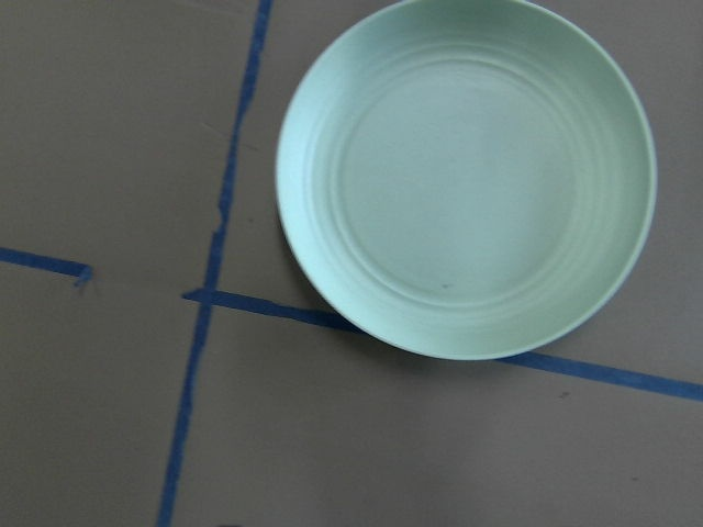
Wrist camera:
Of the spot at <36, 48> and the spot at <469, 352>, which is a longer way from the camera?
the spot at <36, 48>
depth from camera for the spot at <554, 186>
32.8 cm
How far does the spot at <73, 233> lie from the point of view of this shot?
37.1 cm
Give me the direct distance from the spot at <256, 496> to the spot at <73, 233>.
23.0 cm
In this photo, does the spot at <43, 89> lie less than 20 cm from the point the shot was taken from?
no
How far is the spot at <256, 496> from me, looking through this camera?
34.4 cm
